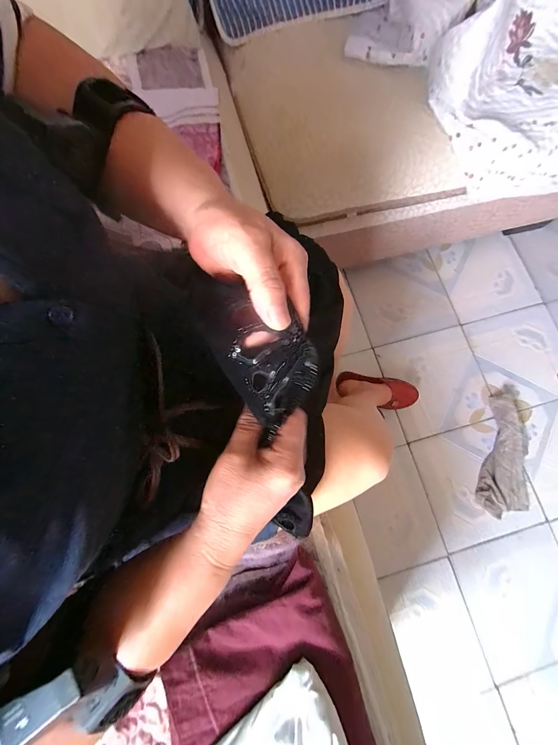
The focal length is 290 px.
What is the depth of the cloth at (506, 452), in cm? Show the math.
Opposite edges: (499, 388), (500, 518)
Physical size ≈ 35.5 cm
Apparent size = √((500 − 499)² + (518 − 388)²) = 130 px
Distance = focal length × physical size ÷ apparent size = 290 × 35.5 ÷ 130 = 79.2 cm
